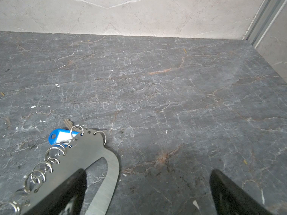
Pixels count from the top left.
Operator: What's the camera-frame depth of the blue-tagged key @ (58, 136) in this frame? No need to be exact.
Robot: ~18 cm
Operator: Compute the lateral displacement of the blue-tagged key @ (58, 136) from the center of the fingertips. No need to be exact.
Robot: left: 12 cm
